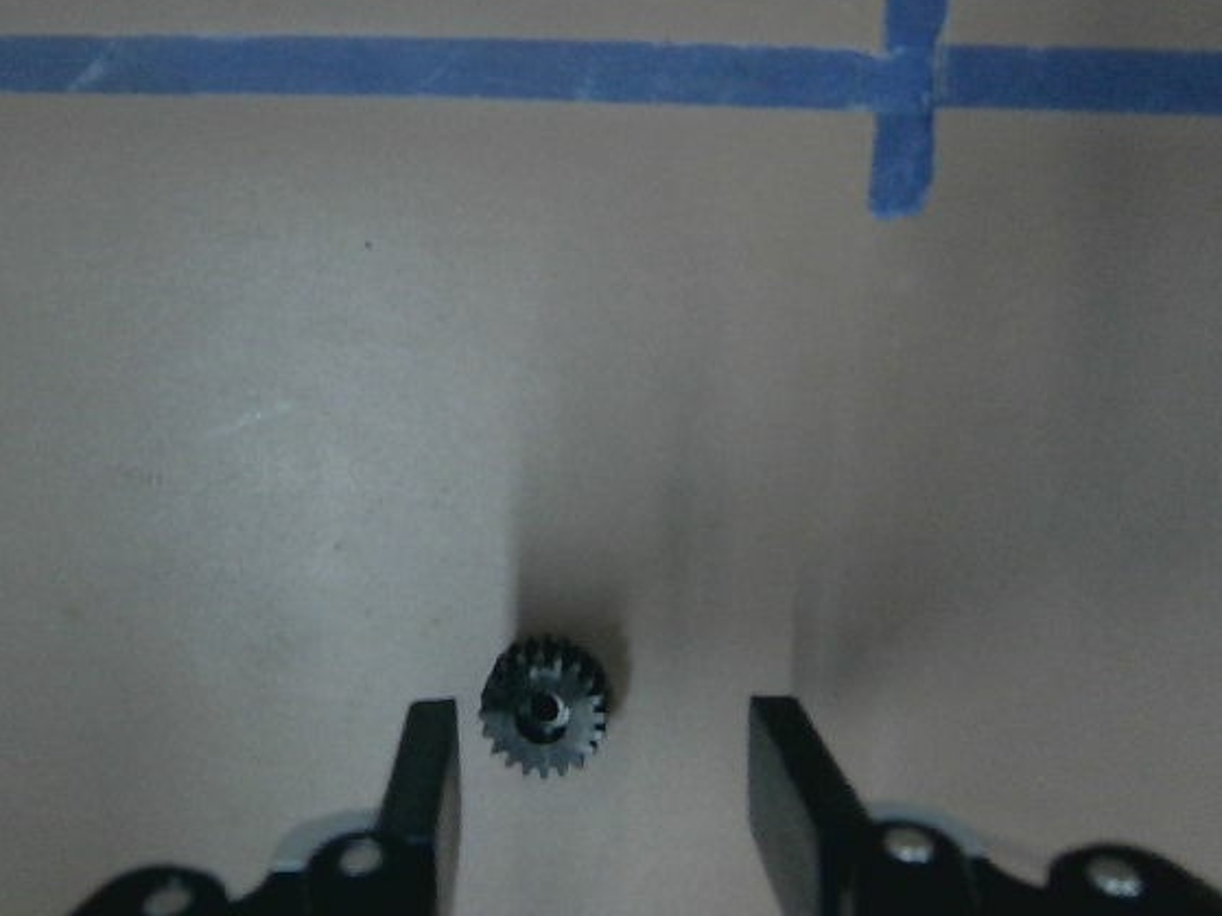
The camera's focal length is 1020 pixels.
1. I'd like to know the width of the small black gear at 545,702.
0.8 inches.
